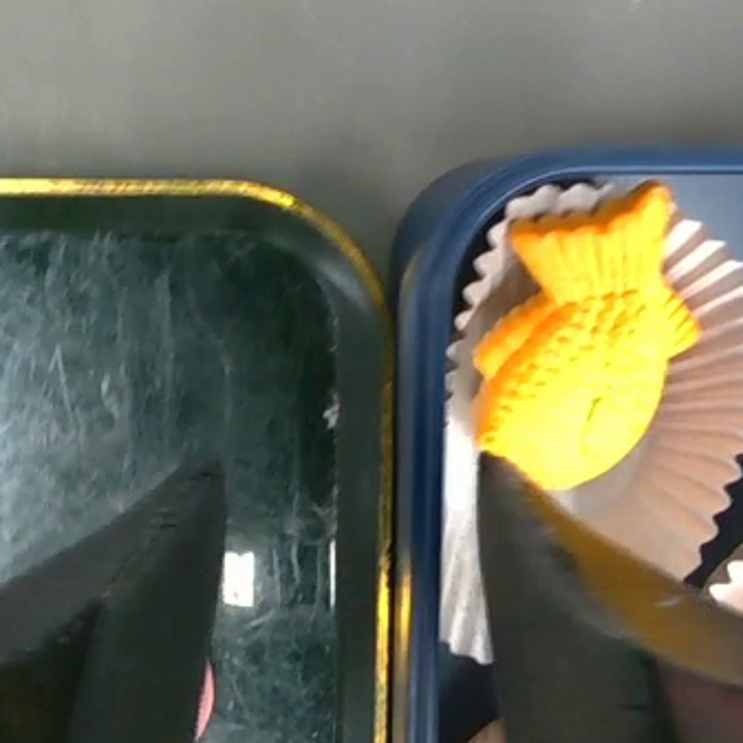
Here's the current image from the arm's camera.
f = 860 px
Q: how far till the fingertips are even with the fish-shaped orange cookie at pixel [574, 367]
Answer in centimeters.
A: 3
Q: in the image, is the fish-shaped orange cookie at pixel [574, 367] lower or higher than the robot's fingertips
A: higher
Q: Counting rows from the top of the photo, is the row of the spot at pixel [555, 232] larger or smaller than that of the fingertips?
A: smaller
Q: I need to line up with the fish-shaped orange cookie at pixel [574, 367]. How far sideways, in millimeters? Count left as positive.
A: -45
